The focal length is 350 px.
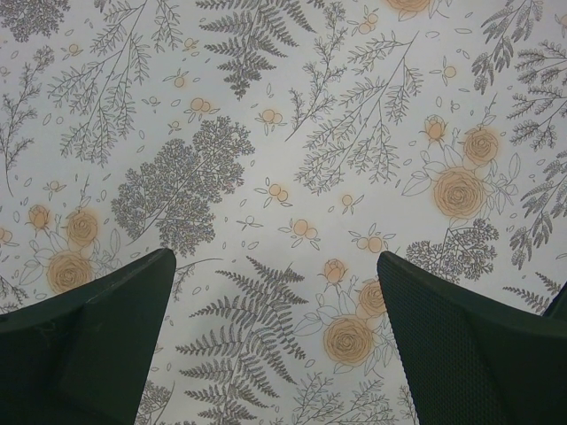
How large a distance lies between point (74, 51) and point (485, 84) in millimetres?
341

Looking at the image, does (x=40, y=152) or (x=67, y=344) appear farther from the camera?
(x=40, y=152)

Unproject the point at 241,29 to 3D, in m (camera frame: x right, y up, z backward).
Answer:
(-0.029, 0.154, -0.285)

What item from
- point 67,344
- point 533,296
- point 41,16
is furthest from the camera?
point 41,16

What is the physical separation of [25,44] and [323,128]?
0.868ft

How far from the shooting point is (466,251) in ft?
0.90

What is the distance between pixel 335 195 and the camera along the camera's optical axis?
0.28 metres

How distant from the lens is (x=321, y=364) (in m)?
0.28

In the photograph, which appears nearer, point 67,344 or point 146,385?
point 67,344

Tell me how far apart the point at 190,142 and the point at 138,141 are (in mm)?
44

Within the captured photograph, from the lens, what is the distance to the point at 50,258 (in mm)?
291

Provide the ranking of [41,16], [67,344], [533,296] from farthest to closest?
[41,16]
[533,296]
[67,344]

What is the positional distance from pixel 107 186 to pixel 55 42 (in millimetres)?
132

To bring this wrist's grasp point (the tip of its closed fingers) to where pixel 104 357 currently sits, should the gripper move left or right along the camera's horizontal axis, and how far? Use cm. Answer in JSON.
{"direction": "left", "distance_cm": 4.5}

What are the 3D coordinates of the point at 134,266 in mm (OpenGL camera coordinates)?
(-49, -18, -120)

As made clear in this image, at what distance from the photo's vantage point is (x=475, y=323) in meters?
0.08

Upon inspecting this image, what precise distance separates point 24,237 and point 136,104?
148 millimetres

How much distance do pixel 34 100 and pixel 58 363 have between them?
0.30 meters

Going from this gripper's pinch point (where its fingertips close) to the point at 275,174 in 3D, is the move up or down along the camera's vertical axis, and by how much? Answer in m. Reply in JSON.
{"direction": "up", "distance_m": 0.051}

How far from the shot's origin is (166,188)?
287 millimetres

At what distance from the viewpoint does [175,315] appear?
0.28 meters

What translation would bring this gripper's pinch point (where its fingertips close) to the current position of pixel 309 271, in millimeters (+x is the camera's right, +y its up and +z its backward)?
(28, -27, -131)

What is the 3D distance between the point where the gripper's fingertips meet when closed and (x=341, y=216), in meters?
0.14

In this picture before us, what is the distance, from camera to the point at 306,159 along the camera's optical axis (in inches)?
11.08

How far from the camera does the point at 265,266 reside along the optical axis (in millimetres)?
282

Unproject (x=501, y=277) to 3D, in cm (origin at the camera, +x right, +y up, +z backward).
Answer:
(17.9, -4.9, -27.3)
